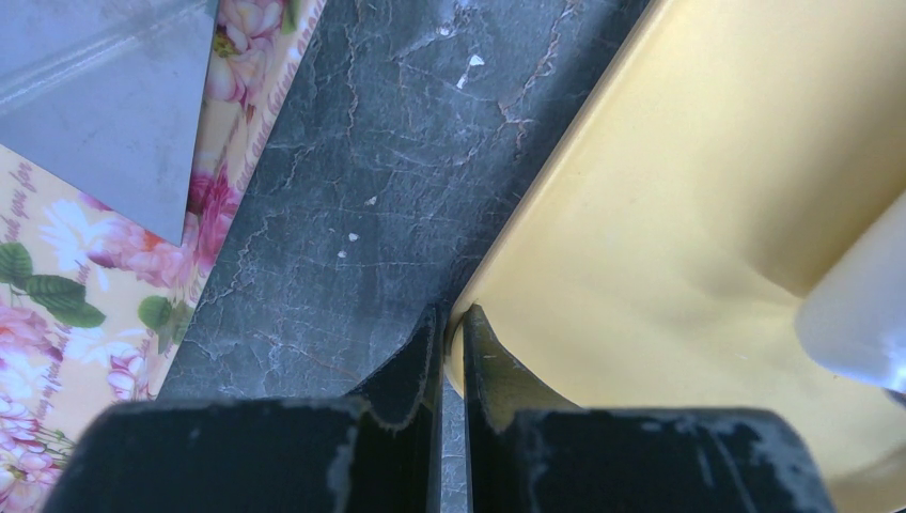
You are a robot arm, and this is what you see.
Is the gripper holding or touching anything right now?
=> Its fingertips are at the rounded corner of the pale yellow tray-like object and seem to be touching its rim, though a firm grip isn't clear.
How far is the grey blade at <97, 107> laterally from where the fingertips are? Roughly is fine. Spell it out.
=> Left eight centimetres.
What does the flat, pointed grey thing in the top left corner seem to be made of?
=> It looks like it's made of metal.
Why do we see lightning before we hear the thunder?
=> Light travels much faster than sound, so the flash reaches us first.
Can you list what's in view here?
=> There's a pale yellow tray-like object, a smooth whitish object at the right, a flat grey pointed piece, a floral-patterned sheet, a dark stone-look surface and the gripper's two dark fingers.
